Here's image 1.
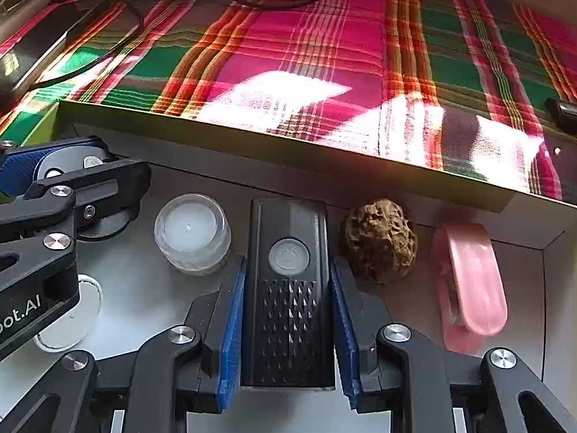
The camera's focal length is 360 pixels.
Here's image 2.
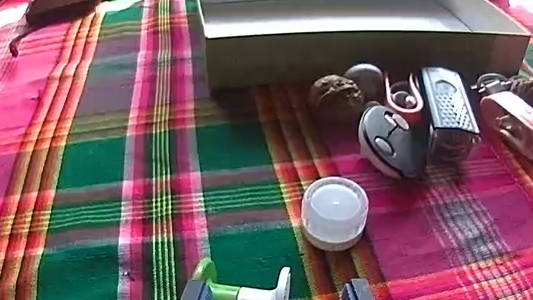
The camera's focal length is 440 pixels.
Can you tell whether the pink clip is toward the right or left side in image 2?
right
